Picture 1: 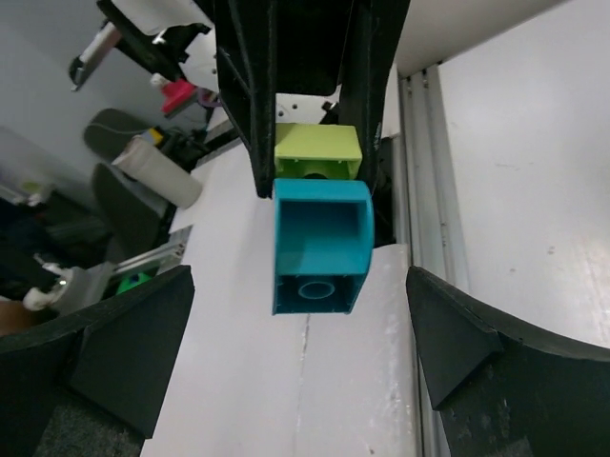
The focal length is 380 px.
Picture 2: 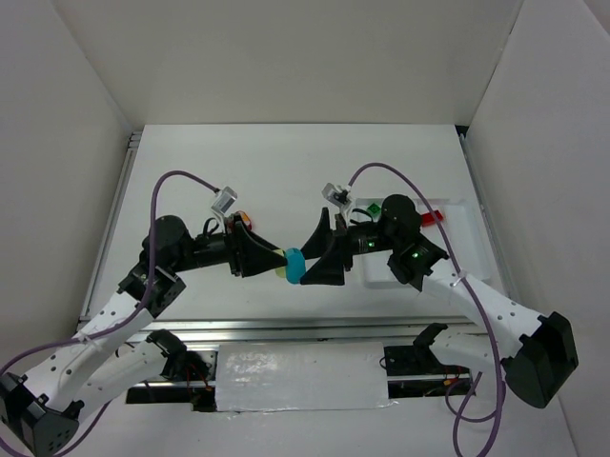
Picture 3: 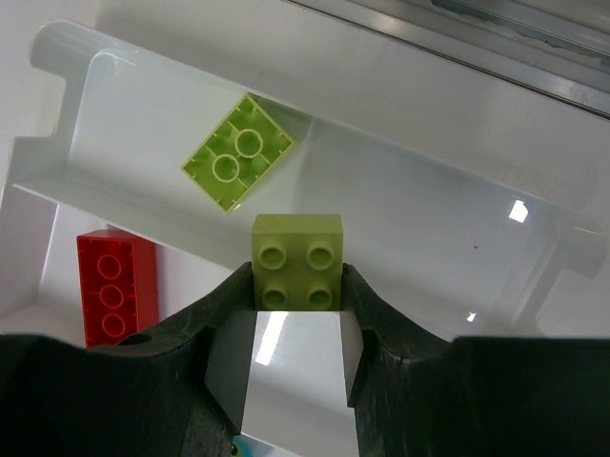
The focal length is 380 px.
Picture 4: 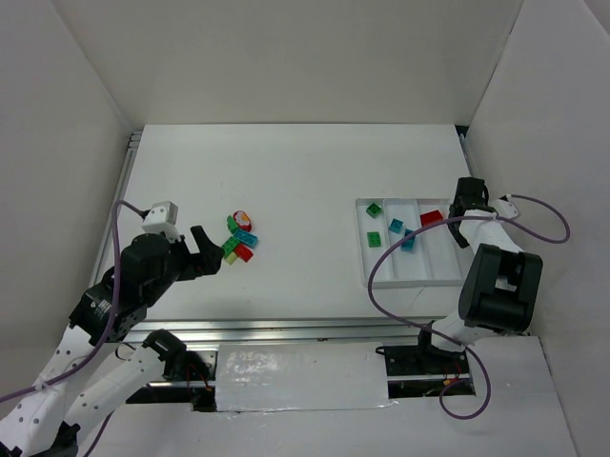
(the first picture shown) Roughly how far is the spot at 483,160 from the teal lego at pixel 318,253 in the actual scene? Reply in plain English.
The Euclidean distance from the spot at 483,160 to the teal lego at pixel 318,253 measures 42.7 cm.
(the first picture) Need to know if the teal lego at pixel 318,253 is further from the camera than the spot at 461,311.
Yes.
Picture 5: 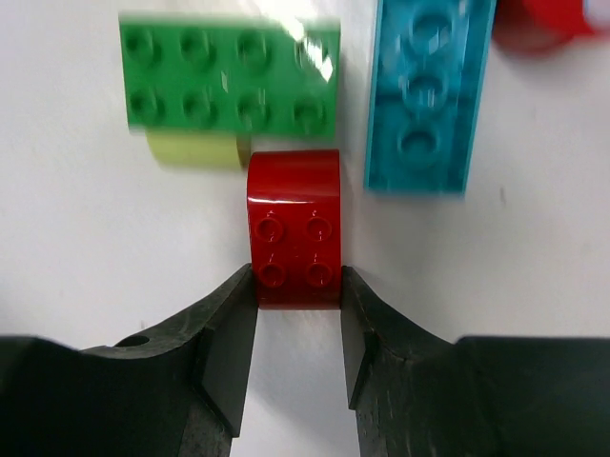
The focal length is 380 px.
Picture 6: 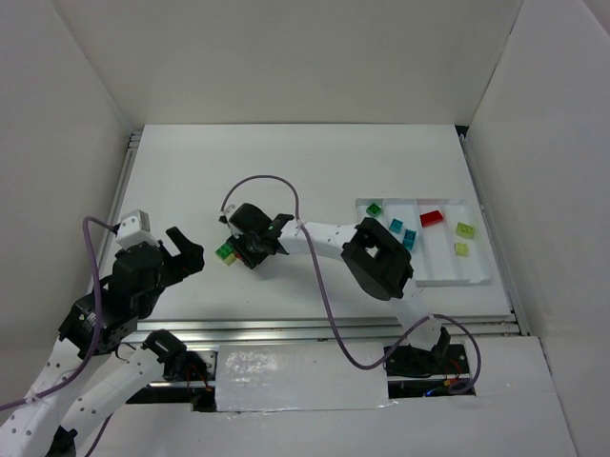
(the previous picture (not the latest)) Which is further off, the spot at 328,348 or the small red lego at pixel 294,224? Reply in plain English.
Comparing how far the spot at 328,348 and the small red lego at pixel 294,224 are from the camera, the farther is the spot at 328,348.
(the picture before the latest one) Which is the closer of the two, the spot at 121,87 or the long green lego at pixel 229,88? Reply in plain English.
Comparing the spot at 121,87 with the long green lego at pixel 229,88, the nearer to the camera is the long green lego at pixel 229,88.
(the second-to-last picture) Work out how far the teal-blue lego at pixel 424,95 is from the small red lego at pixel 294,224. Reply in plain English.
Measured point to point, the teal-blue lego at pixel 424,95 and the small red lego at pixel 294,224 are 5.6 cm apart.
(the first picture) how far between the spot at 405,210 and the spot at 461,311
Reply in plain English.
The segment joining the spot at 405,210 and the spot at 461,311 has a length of 42.9 cm.
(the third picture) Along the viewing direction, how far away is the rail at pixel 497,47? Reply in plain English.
The camera depth at the rail at pixel 497,47 is 17.9 cm.
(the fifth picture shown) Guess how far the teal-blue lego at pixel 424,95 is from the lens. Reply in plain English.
Looking through the camera, the teal-blue lego at pixel 424,95 is about 10.9 cm away.
